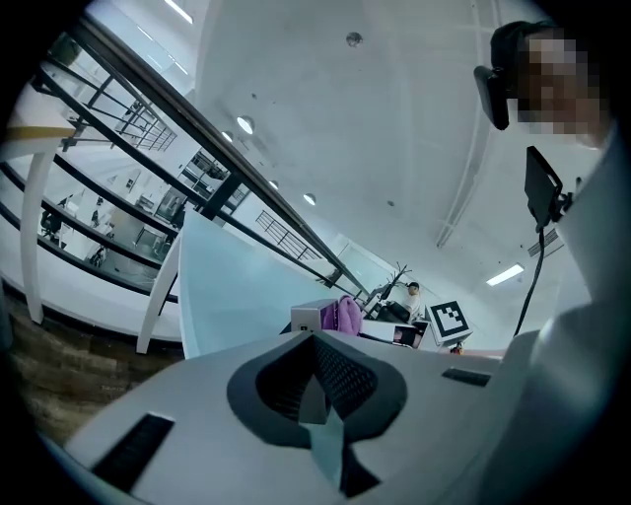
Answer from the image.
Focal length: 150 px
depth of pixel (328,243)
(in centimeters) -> about 588.9 centimeters
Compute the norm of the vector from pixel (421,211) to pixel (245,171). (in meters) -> about 4.113 meters
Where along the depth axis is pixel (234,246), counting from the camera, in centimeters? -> about 47.4 centimeters
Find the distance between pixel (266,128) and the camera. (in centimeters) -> about 370.1 centimeters
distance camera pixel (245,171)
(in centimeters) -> about 50.7 centimeters
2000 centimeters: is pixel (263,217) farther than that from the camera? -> no
